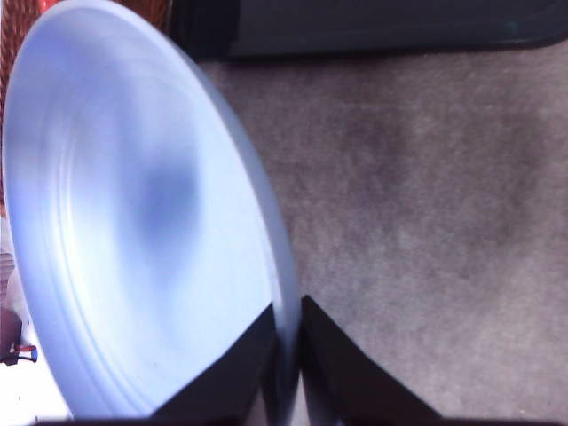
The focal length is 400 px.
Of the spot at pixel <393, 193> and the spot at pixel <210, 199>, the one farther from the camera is the spot at pixel <393, 193>.
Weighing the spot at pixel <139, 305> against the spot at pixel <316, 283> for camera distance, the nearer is the spot at pixel <139, 305>.
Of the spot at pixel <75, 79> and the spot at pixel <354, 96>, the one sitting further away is the spot at pixel <354, 96>.
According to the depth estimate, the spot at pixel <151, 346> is 18 centimeters from the camera.
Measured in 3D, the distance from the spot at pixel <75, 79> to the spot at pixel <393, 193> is 15 centimeters.
